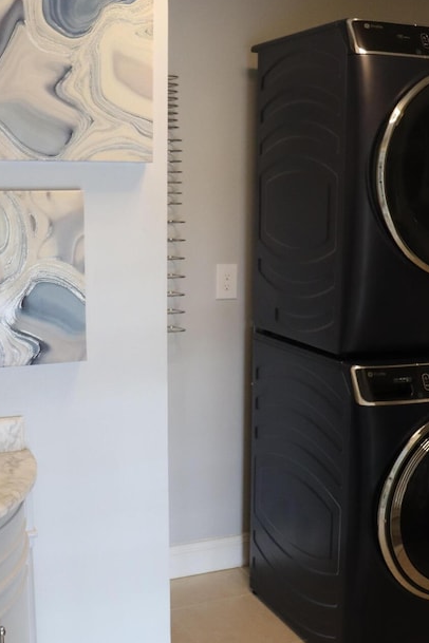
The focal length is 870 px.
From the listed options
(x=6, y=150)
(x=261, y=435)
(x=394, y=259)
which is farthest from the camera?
(x=261, y=435)

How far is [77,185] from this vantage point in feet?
6.85

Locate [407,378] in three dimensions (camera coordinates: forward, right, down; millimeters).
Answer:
(2505, 557, 165)

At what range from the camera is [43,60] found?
198cm

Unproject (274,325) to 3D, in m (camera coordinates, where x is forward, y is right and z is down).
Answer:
(2.93, 0.20, 0.01)

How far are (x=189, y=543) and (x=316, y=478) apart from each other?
0.85 m

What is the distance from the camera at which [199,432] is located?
3.29 m

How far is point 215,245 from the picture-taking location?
127 inches

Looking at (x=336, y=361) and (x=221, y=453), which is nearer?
(x=336, y=361)

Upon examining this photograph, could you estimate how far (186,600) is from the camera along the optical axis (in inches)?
124

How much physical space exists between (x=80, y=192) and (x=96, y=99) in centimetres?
21

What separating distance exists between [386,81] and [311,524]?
1.34 m

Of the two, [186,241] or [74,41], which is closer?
[74,41]

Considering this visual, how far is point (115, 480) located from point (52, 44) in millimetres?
1055

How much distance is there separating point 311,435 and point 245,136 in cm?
117

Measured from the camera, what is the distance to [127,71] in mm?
2048

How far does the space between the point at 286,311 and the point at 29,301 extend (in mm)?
1042

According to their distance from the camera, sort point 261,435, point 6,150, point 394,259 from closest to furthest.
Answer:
point 6,150, point 394,259, point 261,435

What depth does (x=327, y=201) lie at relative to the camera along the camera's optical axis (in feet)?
8.41

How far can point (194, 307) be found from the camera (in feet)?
10.6

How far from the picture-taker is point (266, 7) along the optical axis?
3195mm

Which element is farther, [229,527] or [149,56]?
[229,527]

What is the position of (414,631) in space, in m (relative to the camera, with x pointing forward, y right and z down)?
(2.63, 0.61, 0.95)
